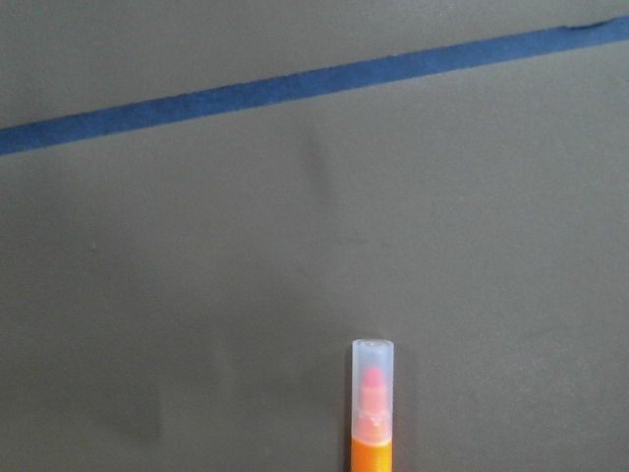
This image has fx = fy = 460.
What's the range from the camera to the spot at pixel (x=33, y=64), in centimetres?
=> 17.5 cm
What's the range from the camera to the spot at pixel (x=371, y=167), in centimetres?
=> 18.1 cm
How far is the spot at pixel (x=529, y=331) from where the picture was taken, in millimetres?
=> 185 mm
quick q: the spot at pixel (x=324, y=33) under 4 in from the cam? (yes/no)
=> no
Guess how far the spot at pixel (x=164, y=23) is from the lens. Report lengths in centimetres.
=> 17.7 cm
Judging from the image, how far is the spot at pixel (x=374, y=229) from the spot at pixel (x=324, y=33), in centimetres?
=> 8.0 cm
